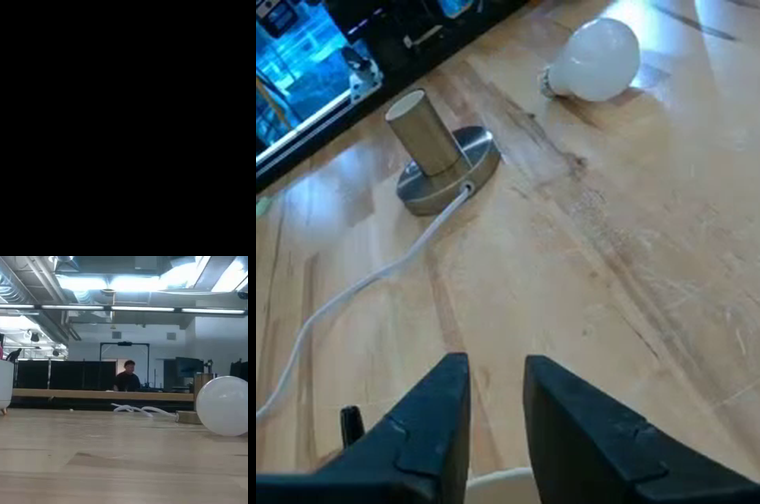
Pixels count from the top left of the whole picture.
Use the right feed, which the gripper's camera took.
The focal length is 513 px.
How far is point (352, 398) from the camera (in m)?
0.335
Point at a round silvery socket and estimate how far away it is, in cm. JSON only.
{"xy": [438, 151], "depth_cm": 41.8}
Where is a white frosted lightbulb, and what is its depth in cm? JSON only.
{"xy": [596, 62], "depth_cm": 38.1}
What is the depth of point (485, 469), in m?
0.246
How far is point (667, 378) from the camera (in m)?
0.228
